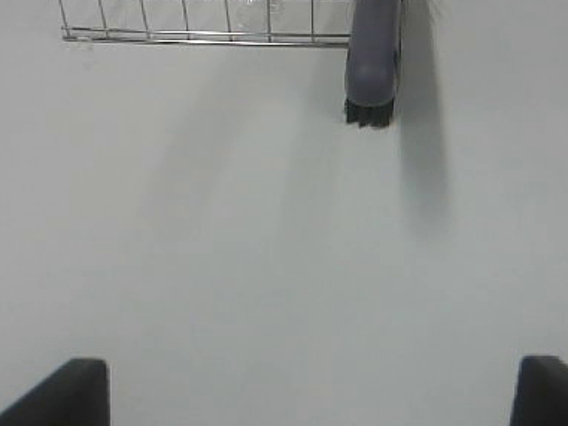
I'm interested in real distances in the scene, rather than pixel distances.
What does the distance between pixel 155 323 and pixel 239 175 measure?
13.3 cm

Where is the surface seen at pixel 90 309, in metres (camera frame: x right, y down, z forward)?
(-0.113, 0.056, 0.439)

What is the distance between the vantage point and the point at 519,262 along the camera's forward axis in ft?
1.470

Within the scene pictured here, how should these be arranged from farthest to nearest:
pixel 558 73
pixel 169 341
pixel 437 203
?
1. pixel 558 73
2. pixel 437 203
3. pixel 169 341

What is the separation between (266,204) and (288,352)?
0.387 ft

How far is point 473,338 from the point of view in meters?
0.412

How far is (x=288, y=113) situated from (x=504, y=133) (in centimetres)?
16.0

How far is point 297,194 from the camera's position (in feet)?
1.643

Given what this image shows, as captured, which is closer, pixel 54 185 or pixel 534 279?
pixel 534 279

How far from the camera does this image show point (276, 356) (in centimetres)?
41.1

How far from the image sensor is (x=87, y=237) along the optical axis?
48.0cm

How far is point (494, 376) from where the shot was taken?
39.5cm

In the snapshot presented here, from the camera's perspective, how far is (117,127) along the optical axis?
0.561m

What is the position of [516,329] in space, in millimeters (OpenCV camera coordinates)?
(130, 66, 415)

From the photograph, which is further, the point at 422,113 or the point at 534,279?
the point at 422,113

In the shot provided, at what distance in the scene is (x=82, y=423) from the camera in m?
0.105

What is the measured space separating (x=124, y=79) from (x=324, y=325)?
291 mm

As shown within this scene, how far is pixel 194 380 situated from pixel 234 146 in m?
0.196

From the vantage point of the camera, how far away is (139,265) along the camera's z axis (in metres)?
0.462

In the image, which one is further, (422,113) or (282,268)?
(422,113)

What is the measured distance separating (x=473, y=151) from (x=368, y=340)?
0.594ft

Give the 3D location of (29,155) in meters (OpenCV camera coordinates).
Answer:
(-0.181, -0.041, 0.540)

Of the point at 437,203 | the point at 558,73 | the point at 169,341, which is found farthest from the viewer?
the point at 558,73
